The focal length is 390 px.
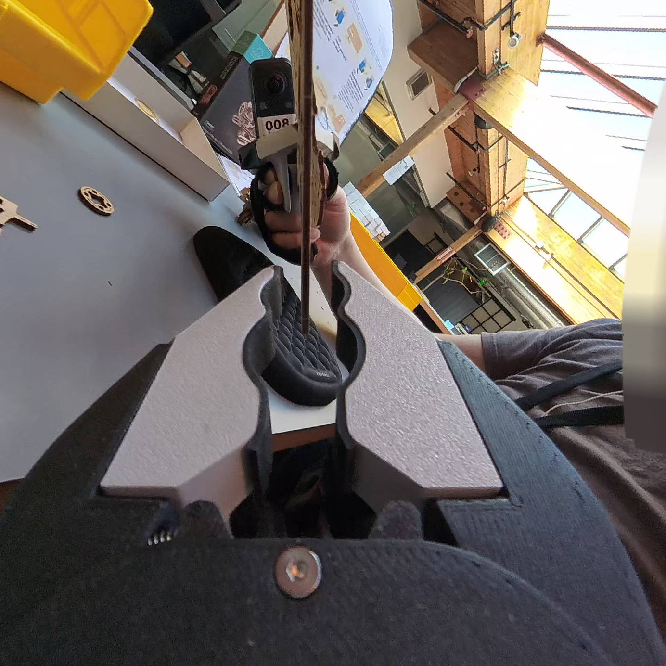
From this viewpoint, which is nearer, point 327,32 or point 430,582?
point 430,582

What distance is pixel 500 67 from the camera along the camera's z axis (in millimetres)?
4694

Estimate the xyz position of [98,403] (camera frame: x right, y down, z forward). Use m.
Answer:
(-0.048, 0.014, 0.078)

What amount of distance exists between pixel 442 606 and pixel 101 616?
41mm

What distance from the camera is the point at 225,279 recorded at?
0.957ft

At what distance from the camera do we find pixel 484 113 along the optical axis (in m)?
4.882

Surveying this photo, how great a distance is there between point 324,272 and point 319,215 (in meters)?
0.168

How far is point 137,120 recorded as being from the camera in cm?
32.3

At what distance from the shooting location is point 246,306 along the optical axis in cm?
10.7

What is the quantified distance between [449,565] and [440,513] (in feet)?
0.034

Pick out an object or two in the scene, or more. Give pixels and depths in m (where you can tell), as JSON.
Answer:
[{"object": "small ring", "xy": [96, 200]}, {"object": "printed sheet", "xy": [352, 30], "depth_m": 0.745}, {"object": "grey tabletop", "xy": [23, 314], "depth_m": 0.143}, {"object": "thin wooden panel", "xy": [305, 90], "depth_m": 0.125}]

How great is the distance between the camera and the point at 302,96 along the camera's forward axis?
0.130 metres

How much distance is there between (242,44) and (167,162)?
34.0 centimetres

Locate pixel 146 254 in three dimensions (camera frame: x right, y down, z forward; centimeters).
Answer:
(-12.4, -5.3, 24.4)

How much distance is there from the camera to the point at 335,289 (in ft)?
0.417

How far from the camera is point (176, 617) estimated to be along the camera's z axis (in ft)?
0.159
